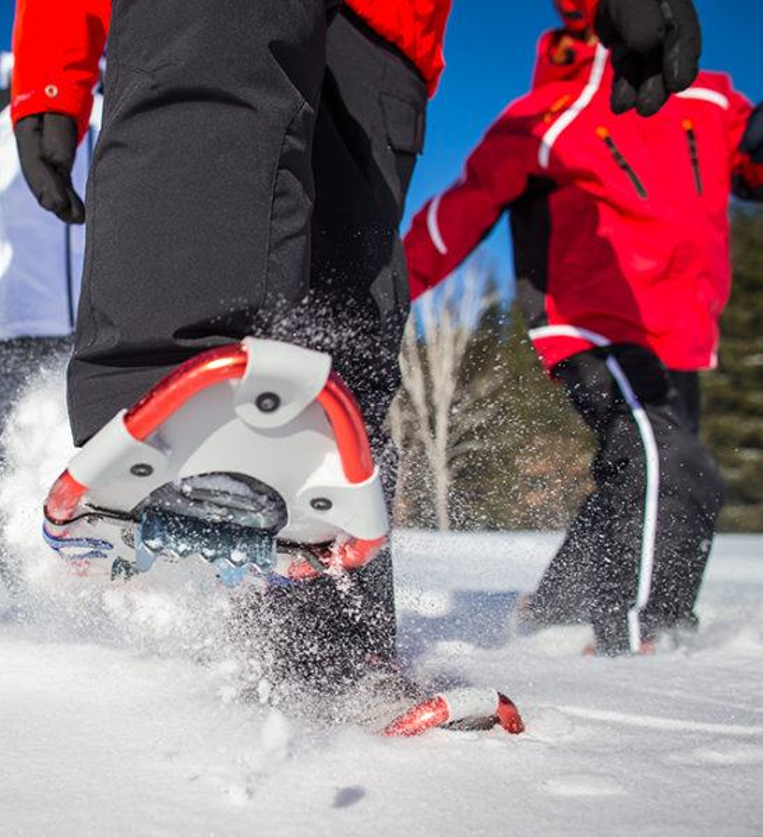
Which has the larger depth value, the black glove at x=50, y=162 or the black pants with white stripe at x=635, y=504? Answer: The black pants with white stripe
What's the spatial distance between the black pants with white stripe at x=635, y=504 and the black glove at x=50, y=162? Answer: About 1378 mm
